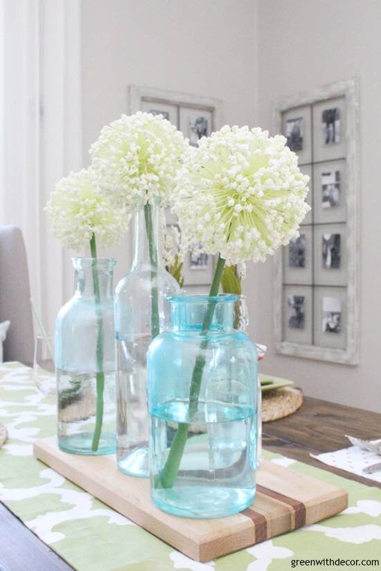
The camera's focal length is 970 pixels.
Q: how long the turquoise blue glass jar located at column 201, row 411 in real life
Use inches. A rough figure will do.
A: At its longest, the turquoise blue glass jar located at column 201, row 411 measures roughly 8 inches.
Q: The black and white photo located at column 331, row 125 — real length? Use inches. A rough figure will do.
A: Based on the photo, the length of the black and white photo located at column 331, row 125 is estimated at 4 inches.
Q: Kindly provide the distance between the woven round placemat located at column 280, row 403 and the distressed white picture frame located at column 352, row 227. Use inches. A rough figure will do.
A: The vector from the woven round placemat located at column 280, row 403 to the distressed white picture frame located at column 352, row 227 has a length of 57 inches.
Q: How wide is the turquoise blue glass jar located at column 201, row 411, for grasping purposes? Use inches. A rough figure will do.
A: A gripper closing on the turquoise blue glass jar located at column 201, row 411 needs an opening of about 4 inches.
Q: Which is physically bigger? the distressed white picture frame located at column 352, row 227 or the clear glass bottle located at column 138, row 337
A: Comparing the distressed white picture frame located at column 352, row 227 with the clear glass bottle located at column 138, row 337 by longest dimension, the larger is the distressed white picture frame.
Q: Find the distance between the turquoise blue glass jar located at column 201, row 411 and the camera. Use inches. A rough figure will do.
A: The depth of the turquoise blue glass jar located at column 201, row 411 is 36 inches.
